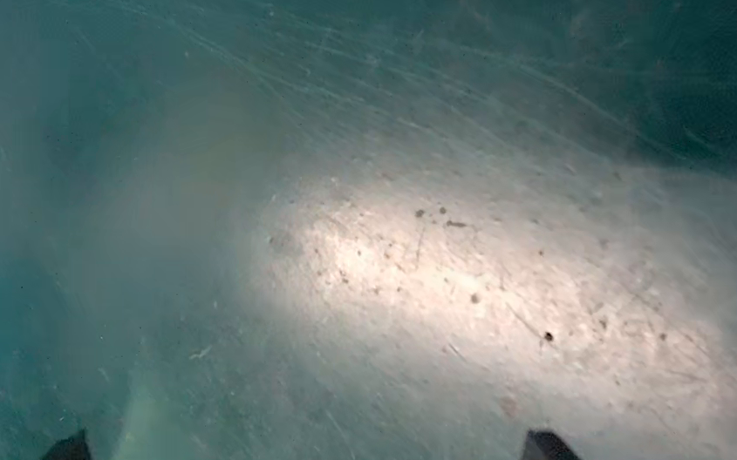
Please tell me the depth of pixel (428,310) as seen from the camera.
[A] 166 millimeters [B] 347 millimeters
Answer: [A] 166 millimeters
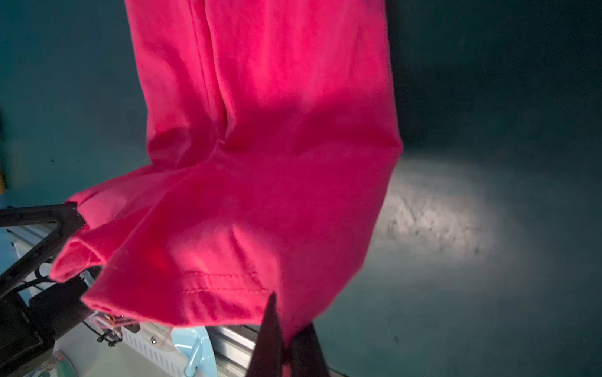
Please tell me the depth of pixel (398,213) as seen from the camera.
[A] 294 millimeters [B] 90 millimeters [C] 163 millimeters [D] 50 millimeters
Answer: [C] 163 millimeters
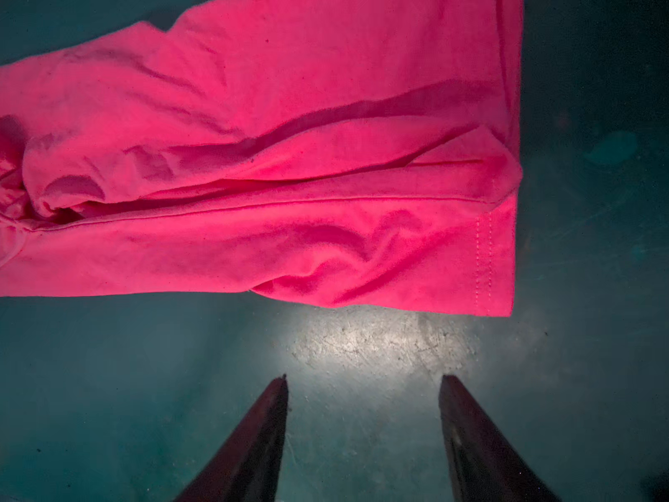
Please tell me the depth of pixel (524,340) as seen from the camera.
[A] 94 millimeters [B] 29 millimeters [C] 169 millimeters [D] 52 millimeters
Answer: [C] 169 millimeters
